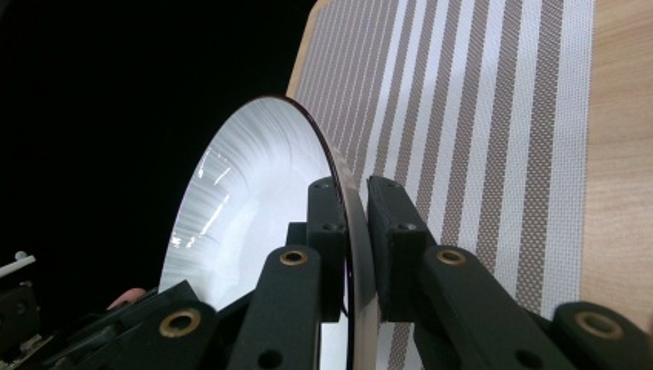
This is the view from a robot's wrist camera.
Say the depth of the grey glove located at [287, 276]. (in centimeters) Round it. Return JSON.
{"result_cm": null}

